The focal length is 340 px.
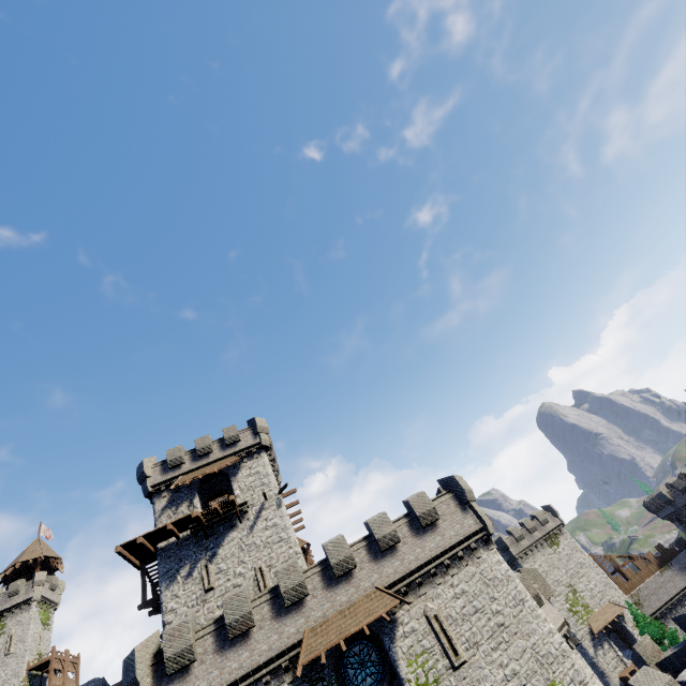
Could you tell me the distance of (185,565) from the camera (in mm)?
25312

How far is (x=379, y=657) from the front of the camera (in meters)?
18.0

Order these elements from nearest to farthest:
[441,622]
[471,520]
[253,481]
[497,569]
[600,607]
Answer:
1. [441,622]
2. [497,569]
3. [471,520]
4. [253,481]
5. [600,607]

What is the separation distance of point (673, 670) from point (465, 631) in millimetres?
12490

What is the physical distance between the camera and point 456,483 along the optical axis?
23.2 meters

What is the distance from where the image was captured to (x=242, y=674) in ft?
54.6

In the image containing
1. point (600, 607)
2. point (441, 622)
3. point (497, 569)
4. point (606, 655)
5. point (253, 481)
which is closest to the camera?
point (441, 622)

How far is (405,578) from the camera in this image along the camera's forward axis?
19.6 meters

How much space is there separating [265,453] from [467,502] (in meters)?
18.3

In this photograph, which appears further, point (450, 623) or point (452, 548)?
point (452, 548)

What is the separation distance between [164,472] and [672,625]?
65472mm

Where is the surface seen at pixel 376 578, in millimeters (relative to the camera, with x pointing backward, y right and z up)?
(-19594, 1929, -13440)

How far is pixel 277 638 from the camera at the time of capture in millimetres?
17688

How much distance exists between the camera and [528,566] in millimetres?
48094

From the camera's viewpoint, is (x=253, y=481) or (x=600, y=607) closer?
(x=253, y=481)

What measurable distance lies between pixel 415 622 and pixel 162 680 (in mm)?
12818

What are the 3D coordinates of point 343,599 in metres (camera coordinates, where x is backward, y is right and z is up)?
(-18.86, 0.03, -14.12)

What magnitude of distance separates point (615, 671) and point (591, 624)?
4.34m

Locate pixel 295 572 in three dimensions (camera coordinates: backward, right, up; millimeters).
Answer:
(-19391, -2697, -12998)

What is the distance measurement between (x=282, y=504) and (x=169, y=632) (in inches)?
466

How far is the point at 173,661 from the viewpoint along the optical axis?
16766mm

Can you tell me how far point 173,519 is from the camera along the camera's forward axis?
27766 mm

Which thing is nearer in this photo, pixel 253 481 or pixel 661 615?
pixel 253 481
